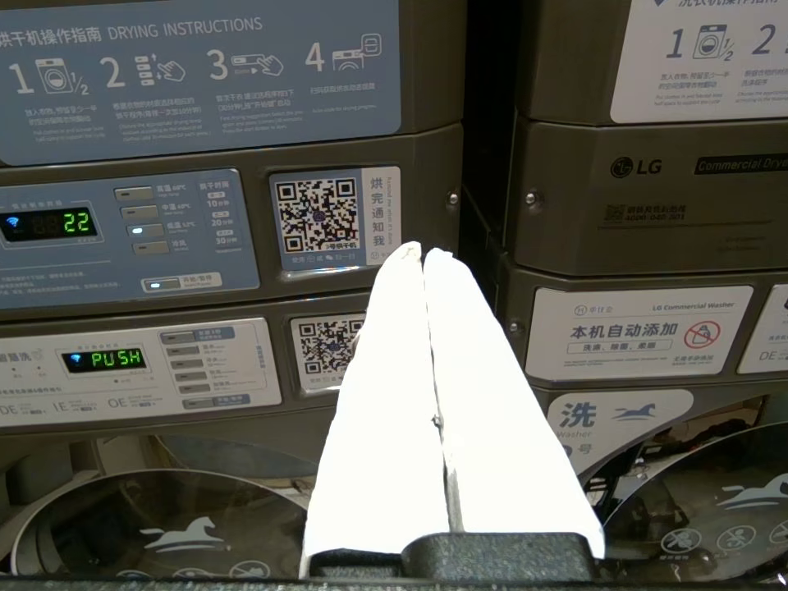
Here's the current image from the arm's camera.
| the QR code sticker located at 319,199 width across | 6.1 cm |
